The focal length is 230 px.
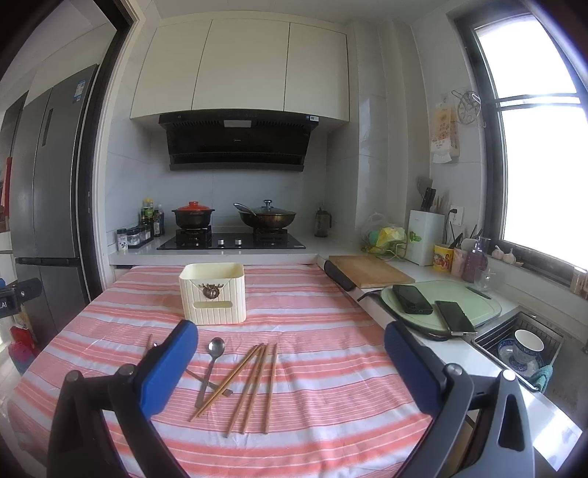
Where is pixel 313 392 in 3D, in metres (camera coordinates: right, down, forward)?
(0.040, 0.240, 0.339)

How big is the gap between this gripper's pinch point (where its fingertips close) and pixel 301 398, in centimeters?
28.4

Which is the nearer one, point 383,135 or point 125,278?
point 125,278

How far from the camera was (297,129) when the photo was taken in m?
1.222

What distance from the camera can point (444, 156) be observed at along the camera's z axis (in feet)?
2.621

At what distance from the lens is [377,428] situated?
250mm

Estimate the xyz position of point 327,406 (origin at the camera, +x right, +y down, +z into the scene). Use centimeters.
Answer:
(6.2, 25.0, 30.6)

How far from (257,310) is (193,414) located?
36.9 cm

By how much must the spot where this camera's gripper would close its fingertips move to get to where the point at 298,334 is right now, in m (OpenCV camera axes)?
(0.018, 0.156, 0.387)

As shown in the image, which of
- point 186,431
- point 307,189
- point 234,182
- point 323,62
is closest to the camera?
point 186,431

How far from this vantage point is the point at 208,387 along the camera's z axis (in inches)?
12.95

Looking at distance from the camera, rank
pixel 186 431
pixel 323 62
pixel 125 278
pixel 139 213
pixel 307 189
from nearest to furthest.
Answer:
pixel 186 431, pixel 125 278, pixel 323 62, pixel 139 213, pixel 307 189

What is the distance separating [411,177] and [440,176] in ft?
0.522

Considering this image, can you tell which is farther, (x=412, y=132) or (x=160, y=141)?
(x=160, y=141)

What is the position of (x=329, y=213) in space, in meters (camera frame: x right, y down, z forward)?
(0.266, -0.276, 1.485)

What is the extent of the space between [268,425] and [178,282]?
644mm

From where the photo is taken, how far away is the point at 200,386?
32.7 cm

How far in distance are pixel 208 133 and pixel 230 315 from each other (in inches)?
44.04

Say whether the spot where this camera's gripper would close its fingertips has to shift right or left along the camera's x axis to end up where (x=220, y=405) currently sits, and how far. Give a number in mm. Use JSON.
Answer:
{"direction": "left", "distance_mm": 114}

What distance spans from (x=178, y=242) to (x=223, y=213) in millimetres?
450

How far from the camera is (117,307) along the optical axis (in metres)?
0.527

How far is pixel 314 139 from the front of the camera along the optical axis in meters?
1.478

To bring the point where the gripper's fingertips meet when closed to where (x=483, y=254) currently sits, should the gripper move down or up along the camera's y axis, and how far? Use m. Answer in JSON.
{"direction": "up", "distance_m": 0.036}

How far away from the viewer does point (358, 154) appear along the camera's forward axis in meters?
1.077

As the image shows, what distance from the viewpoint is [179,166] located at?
1.262m

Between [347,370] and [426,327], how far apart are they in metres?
0.196

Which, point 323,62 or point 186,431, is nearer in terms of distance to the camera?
point 186,431
